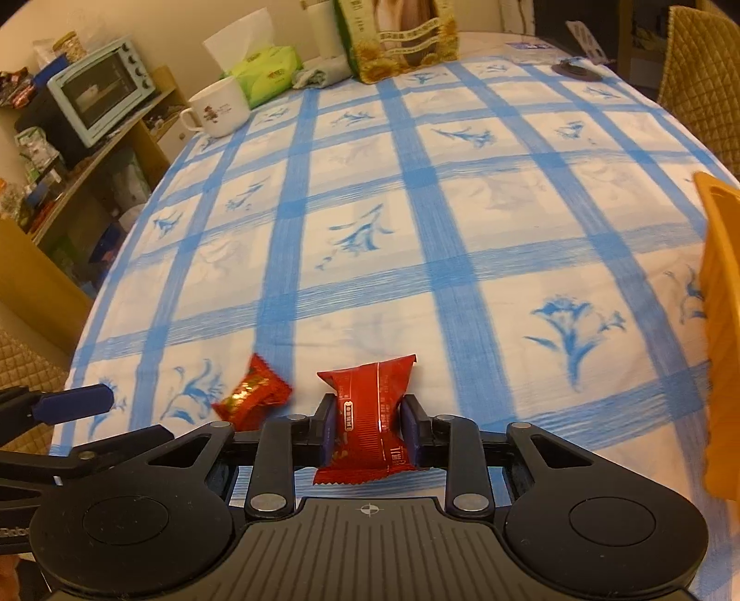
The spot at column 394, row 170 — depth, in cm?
29.2 centimetres, roughly.

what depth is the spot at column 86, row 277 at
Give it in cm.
Depth: 79.0 centimetres.

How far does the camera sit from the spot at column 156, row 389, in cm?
I'd estimate 22.3 centimetres.

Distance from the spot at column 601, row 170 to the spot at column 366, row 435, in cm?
Straight line: 29.7 centimetres.

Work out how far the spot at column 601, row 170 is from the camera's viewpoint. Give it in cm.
The depth is 23.8 centimetres.

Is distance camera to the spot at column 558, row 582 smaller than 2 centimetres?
Nope

